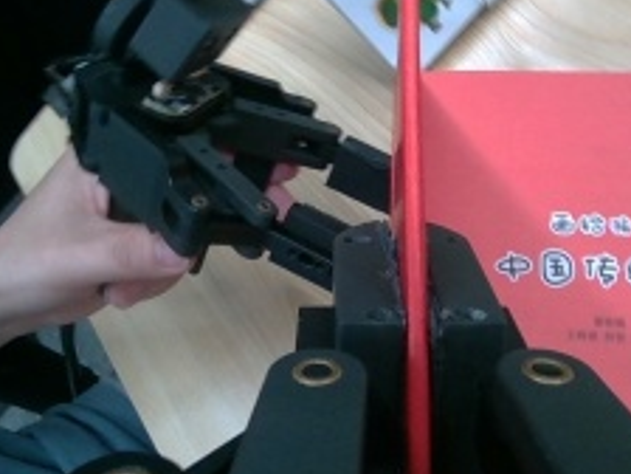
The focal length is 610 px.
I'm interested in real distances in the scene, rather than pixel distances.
<question>dist the spot at pixel (176,35) to the spot at pixel (373,105)?</question>
<answer>Just about 0.183 m.</answer>
<question>dist the spot at pixel (626,63) to the spot at pixel (7,21)?</question>
<answer>Just about 0.903 m.</answer>
<question>dist the spot at pixel (108,148) to the spot at pixel (494,385)?</question>
<answer>Just about 0.179 m.</answer>
<question>How far away does the spot at pixel (626,63) sit from the point where this was shot?</question>
<answer>The spot at pixel (626,63) sits about 0.300 m away.</answer>
<question>Of the spot at pixel (7,21) and the spot at pixel (108,148), which one is farther from the camera?</question>
<answer>That would be the spot at pixel (7,21).</answer>
<question>What's the camera depth reading for the spot at pixel (176,35)?</question>
<answer>Estimated at 0.208 m.</answer>
<question>Which sits further from the lens, the spot at pixel (494,385) or the spot at pixel (342,86)?</question>
<answer>The spot at pixel (342,86), by depth.</answer>
